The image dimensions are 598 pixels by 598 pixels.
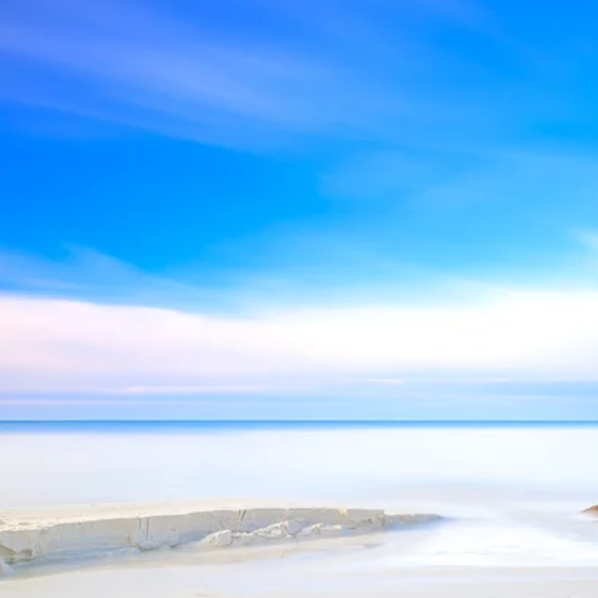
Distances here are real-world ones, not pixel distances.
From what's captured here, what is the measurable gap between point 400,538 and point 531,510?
7.53m

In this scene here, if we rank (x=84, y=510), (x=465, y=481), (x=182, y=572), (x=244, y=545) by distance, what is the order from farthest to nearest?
(x=465, y=481) → (x=84, y=510) → (x=244, y=545) → (x=182, y=572)

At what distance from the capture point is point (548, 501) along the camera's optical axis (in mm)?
25038

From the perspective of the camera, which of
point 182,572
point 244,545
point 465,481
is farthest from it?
point 465,481

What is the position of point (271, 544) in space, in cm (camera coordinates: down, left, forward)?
(460, 50, 1536)

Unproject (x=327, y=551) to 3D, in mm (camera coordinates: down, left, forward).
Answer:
(4590, -524, 14862)

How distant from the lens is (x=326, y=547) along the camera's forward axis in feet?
50.2

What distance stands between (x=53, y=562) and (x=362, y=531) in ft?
22.2

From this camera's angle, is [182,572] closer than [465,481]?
Yes

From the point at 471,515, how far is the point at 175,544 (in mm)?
9387

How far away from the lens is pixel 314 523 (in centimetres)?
1696

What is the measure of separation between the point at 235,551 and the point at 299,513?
2.95 meters

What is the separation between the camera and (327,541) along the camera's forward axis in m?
15.9

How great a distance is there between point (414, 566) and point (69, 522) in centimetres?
579

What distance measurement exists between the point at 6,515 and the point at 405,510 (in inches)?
397

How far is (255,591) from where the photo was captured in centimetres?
1132

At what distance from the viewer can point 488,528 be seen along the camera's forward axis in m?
18.7

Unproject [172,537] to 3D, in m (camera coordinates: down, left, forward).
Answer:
(4.30, 2.28, 14.87)

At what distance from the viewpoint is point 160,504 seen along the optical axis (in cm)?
1948

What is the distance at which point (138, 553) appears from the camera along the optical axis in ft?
46.1

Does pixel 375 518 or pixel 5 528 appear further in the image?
pixel 375 518

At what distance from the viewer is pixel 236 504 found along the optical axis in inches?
760

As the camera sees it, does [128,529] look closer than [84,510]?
Yes
